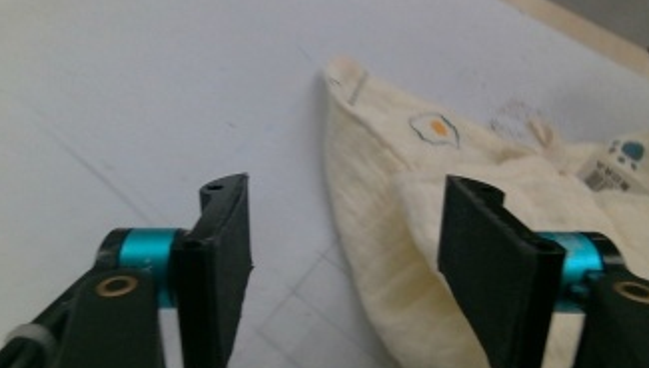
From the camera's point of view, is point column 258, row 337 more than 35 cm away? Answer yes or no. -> No.
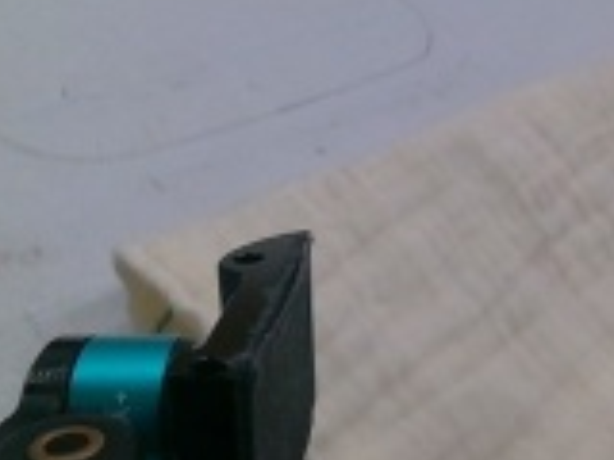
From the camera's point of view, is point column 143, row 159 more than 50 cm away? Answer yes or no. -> No.
